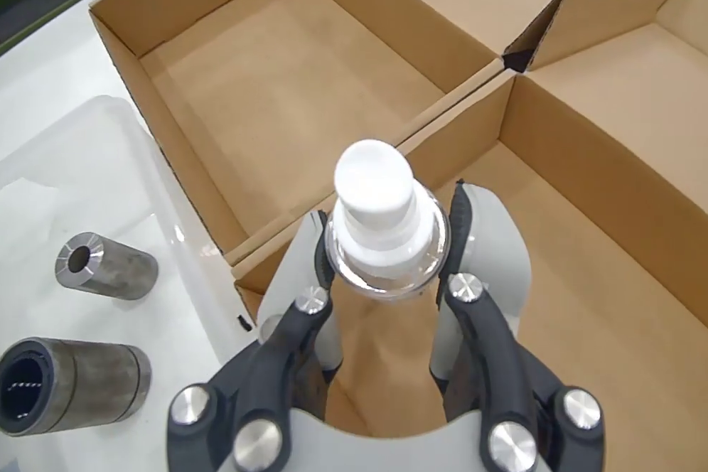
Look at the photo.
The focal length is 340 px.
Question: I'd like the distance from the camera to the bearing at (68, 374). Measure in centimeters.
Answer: 17.5 cm.

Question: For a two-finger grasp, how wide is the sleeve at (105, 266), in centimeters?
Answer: Around 3.8 cm, I'd say.

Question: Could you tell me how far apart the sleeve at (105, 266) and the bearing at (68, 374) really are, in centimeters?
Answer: About 6.9 cm, straight-line.

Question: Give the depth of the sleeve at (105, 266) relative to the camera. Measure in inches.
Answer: Looks like 8.5 in.

